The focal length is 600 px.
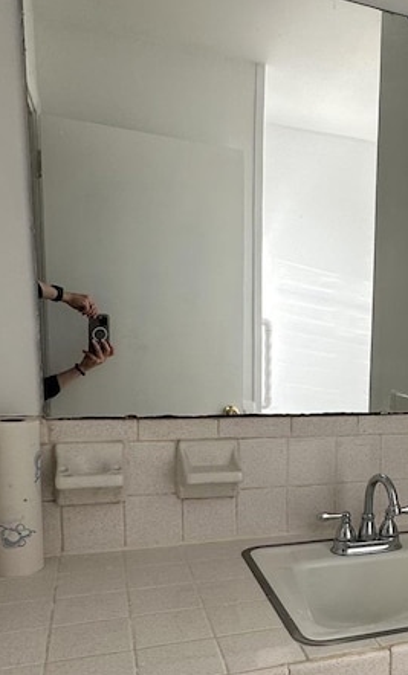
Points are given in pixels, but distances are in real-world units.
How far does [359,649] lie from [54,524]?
28.0 inches

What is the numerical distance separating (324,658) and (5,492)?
2.23ft

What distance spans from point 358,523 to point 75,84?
3.68ft

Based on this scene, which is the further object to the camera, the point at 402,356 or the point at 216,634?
the point at 402,356

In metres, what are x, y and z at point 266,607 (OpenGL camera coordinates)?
(0.11, -0.48, -1.00)

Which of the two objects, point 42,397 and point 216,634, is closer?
point 216,634

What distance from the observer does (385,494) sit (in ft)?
4.48

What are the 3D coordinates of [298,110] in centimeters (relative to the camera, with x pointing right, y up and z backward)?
(23, 49, -145)

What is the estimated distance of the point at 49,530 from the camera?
1.28m

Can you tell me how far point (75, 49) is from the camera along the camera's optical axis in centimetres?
134

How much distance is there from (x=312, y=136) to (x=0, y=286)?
2.50ft

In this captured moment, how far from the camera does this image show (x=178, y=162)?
4.49 ft

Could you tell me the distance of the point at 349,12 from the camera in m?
1.45

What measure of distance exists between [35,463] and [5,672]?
1.46 ft

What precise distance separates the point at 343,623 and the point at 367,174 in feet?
3.45

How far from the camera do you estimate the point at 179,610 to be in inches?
39.0

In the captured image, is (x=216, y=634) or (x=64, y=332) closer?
(x=216, y=634)

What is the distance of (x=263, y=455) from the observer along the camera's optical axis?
1364 millimetres

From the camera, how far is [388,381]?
148cm

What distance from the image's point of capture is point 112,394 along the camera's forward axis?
4.33 feet

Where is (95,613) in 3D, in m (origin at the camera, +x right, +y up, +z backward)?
(-0.18, -0.48, -0.99)
